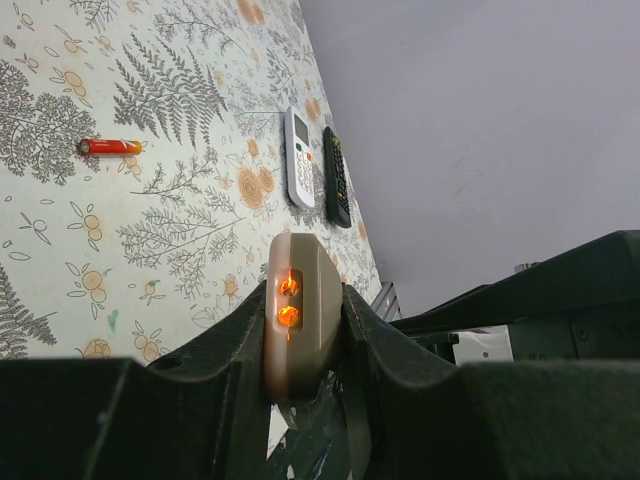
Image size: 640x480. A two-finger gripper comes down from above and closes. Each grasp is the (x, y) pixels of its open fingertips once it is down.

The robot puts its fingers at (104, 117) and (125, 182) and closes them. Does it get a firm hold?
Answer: Yes

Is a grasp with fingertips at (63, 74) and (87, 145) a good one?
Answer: No

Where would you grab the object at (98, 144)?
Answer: [[102, 127], [117, 172]]

